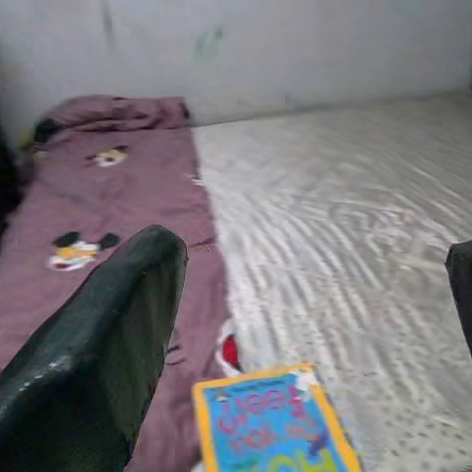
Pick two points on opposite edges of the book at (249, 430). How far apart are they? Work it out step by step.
Real size ≈ 16.2 cm
Edges: (200, 439), (336, 416)
Size in the image = √((336 - 200)² + (439 - 416)²) = 138 px
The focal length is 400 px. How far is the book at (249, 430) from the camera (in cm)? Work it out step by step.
Distance = focal length × real size / size in the image = 400 × 16.2 / 138 = 47.0 cm
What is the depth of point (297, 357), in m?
0.570
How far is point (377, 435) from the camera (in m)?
0.471
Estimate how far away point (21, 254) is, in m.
0.788
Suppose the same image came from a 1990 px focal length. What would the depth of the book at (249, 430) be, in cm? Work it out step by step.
Distance = focal length × real size / size in the image = 1990 × 16.2 / 138 = 233.6 cm
